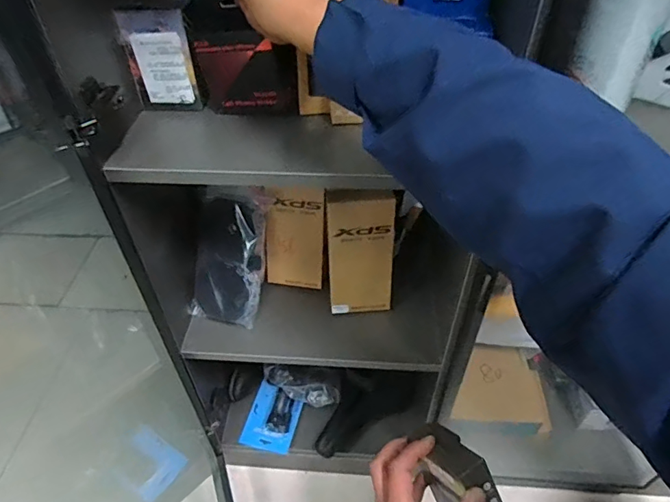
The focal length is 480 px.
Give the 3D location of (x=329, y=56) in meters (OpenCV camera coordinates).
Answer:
(-0.004, -0.141, 0.354)

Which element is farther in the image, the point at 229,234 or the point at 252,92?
the point at 229,234

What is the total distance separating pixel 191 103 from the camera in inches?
21.37

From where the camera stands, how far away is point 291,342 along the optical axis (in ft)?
2.49

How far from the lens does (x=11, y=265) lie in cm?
144.8

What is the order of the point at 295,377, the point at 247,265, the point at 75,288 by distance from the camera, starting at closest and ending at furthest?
the point at 247,265 → the point at 295,377 → the point at 75,288

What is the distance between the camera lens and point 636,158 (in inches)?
10.11

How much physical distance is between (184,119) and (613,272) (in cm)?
46.0

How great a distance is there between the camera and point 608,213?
0.25 metres

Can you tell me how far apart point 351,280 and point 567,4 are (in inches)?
16.30

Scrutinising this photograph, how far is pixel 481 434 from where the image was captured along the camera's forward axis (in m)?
0.90

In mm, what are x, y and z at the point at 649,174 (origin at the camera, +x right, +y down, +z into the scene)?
(160, -39, 251)

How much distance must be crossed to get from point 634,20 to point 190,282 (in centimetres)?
61.4

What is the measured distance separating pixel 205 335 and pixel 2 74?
1.398 feet

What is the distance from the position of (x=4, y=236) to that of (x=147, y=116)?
1188mm

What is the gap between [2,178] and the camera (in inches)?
57.95

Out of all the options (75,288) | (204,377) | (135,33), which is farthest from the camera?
(75,288)

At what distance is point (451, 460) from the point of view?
0.49m

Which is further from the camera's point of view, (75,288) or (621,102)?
(75,288)

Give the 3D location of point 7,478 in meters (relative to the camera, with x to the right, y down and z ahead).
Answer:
(-0.506, 0.352, 0.721)

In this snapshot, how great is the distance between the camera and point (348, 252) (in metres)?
0.68

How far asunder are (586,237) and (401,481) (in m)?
0.34

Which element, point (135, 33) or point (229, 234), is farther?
point (229, 234)
